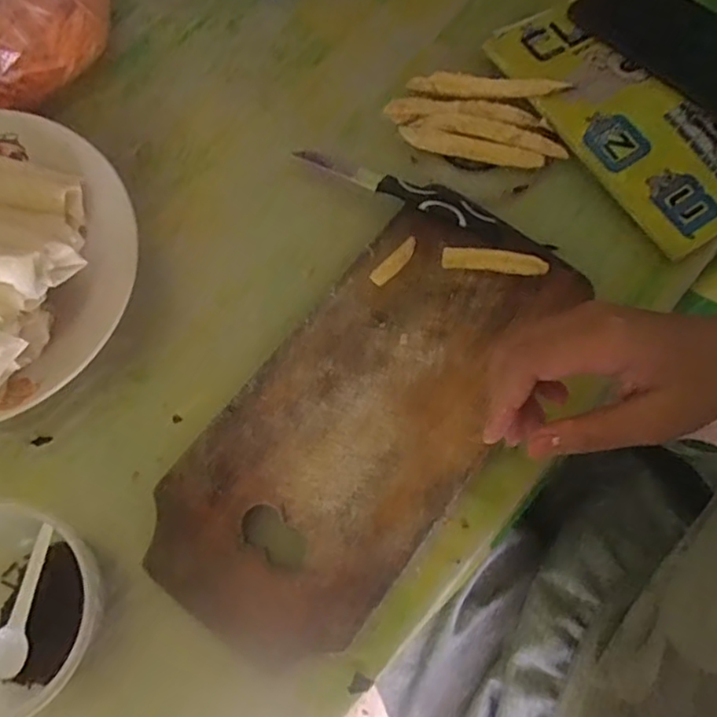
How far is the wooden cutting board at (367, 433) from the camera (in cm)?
36.7
